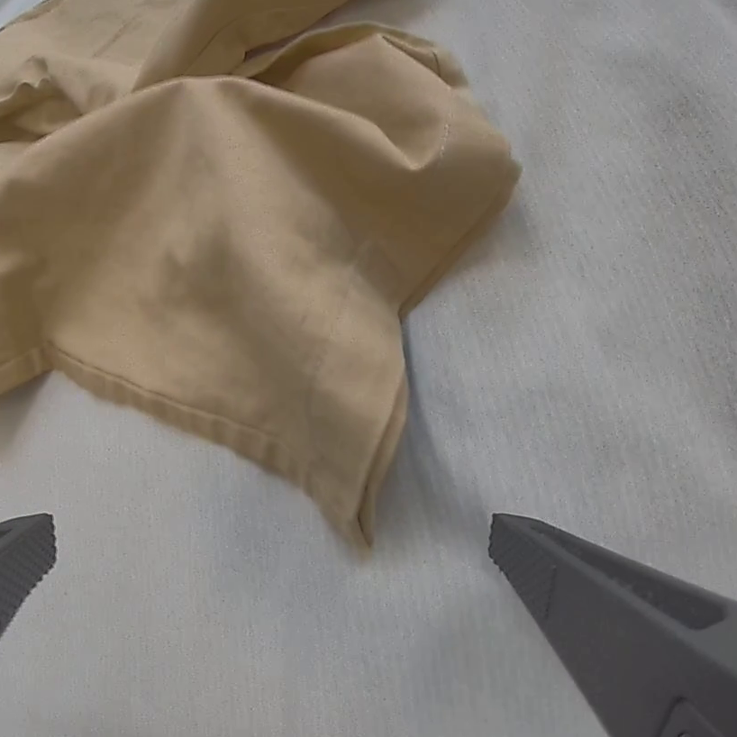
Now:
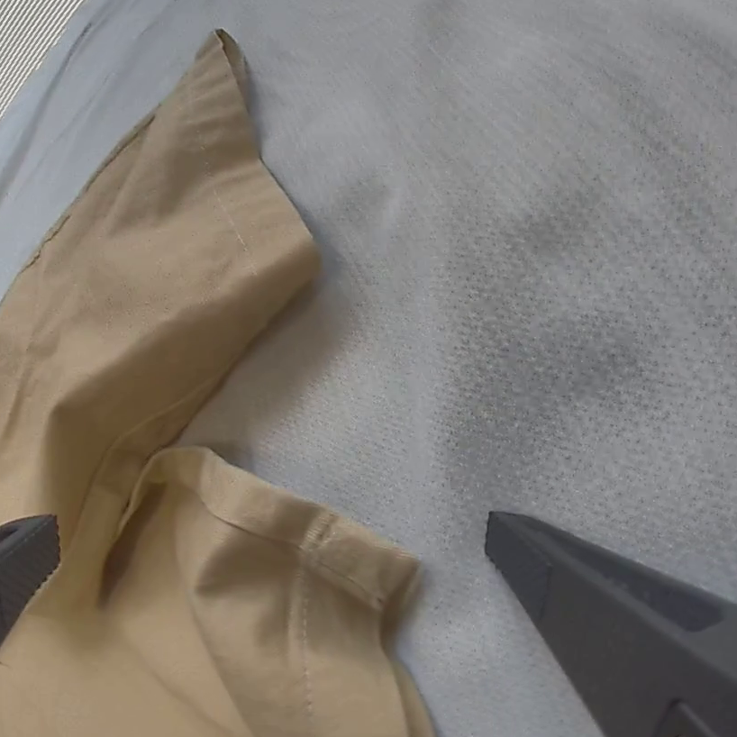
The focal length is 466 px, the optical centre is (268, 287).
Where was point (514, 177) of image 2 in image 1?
out of view
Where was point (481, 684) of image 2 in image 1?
[521, 140]
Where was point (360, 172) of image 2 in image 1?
out of view
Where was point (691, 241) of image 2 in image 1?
out of view
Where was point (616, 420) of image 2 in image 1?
[593, 27]
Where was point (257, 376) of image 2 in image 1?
[367, 12]
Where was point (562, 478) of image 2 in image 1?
[565, 46]
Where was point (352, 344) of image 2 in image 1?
out of view
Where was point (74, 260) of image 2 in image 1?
out of view
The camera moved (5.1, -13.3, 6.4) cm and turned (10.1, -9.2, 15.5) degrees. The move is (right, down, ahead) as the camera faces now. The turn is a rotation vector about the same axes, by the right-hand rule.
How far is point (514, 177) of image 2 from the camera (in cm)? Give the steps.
Match in image 1: out of view, so can't triangulate
Depth by eye ≈ 10.7 cm
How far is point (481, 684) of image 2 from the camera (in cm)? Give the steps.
Match in image 1: (521, 140)
Lens distortion: too large to triangulate
Depth by eye ≈ 7.3 cm
